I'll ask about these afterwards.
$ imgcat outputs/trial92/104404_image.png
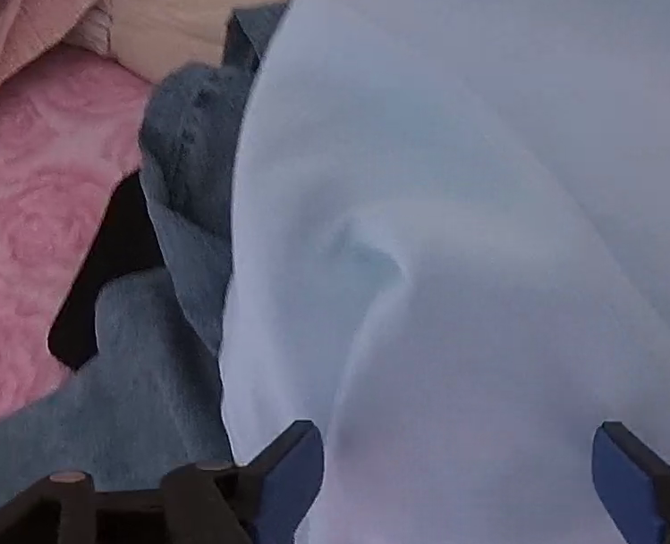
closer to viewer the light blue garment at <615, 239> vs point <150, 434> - the light blue garment at <615, 239>
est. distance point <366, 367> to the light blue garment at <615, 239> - 7.7 cm
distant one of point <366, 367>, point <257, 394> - point <257, 394>
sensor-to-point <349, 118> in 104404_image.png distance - 20.7 cm
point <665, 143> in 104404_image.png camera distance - 19.4 cm
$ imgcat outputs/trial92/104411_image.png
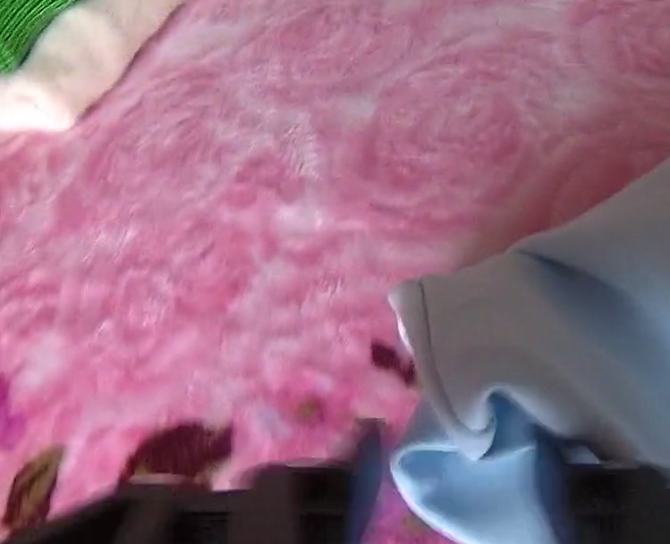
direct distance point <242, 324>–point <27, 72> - 22.9 cm
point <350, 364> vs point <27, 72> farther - point <27, 72>
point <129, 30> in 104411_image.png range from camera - 39.1 cm
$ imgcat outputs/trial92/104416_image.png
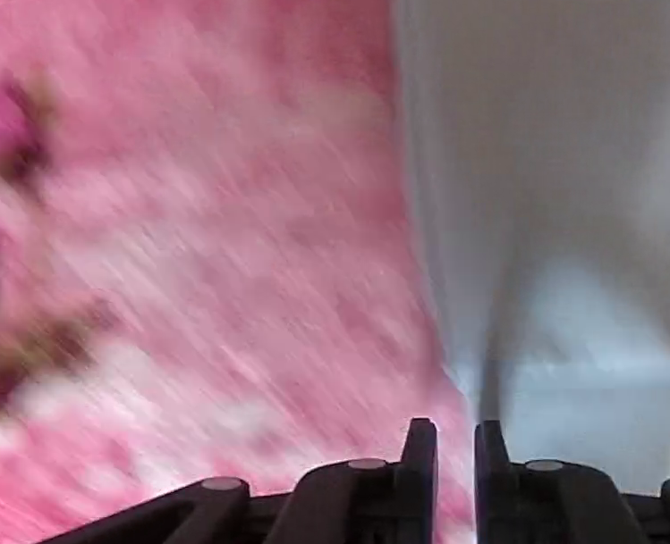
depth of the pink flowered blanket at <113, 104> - 21.0 cm
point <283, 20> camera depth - 22.4 cm
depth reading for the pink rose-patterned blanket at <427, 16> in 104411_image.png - 35.7 cm
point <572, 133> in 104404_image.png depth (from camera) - 19.5 cm
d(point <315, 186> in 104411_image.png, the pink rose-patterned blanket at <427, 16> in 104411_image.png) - 13.7 cm
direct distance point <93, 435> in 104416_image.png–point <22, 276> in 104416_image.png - 5.2 cm
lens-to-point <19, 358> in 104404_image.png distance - 39.1 cm
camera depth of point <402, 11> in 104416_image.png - 22.6 cm
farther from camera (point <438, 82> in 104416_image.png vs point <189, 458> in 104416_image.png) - point <438, 82> in 104416_image.png
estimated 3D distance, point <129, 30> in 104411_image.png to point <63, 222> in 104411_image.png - 13.8 cm
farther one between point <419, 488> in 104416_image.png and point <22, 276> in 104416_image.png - point <22, 276> in 104416_image.png
